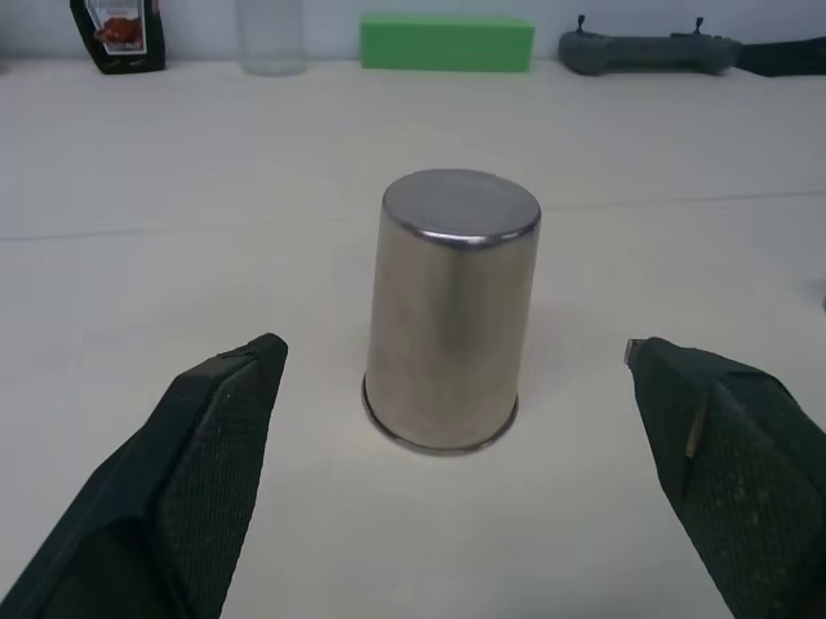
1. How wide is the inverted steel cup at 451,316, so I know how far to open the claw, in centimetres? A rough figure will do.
6
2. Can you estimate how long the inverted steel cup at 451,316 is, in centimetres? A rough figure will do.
11
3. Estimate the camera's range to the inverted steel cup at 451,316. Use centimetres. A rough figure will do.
17
